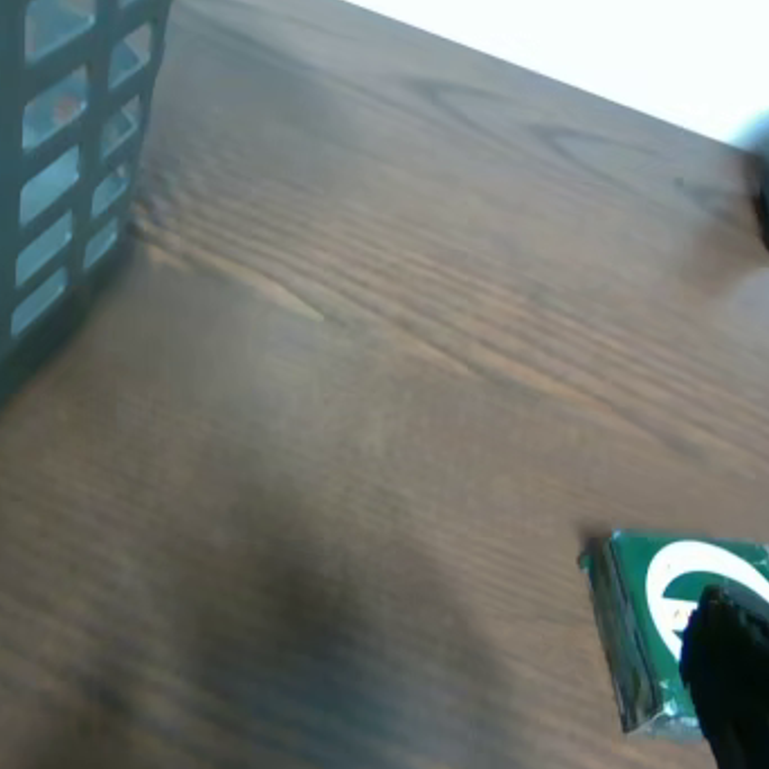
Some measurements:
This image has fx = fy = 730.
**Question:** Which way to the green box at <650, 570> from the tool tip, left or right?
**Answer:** Right

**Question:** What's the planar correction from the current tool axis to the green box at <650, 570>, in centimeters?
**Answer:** Right 10.9 centimeters, down 9.8 centimeters

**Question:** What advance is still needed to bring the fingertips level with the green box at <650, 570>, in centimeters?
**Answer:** 12.1 centimeters

